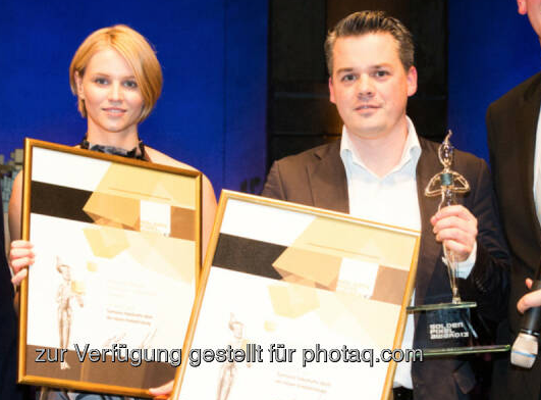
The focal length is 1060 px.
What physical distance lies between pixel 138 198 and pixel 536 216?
0.94 metres

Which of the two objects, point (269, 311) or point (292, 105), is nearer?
point (269, 311)

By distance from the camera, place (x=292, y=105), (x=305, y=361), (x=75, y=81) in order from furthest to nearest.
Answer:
1. (x=292, y=105)
2. (x=75, y=81)
3. (x=305, y=361)

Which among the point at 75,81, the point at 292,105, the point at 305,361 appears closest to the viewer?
the point at 305,361

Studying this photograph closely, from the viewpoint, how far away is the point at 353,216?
2.27 meters

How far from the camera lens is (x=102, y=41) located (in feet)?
9.40

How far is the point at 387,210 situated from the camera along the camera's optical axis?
2.49 meters

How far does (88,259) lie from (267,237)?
49 cm

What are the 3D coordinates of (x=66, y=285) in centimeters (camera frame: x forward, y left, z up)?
(250, 48, -20)

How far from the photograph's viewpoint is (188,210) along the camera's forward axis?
2.65 meters

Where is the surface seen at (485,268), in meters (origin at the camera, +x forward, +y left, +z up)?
(2.30, -0.46, -0.15)

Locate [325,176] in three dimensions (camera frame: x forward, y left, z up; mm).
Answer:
(2519, -130, 56)

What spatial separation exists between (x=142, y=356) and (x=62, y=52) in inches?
315

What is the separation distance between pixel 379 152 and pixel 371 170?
47 mm

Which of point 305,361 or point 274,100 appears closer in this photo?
point 305,361

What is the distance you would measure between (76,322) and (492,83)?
27.3 feet

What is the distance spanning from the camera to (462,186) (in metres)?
2.31

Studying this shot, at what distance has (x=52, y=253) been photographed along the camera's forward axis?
8.20 feet

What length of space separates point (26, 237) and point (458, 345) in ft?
3.37

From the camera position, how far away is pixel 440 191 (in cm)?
230

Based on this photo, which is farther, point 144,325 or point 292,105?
point 292,105

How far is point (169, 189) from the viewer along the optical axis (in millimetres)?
2644

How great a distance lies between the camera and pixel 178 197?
2653 millimetres
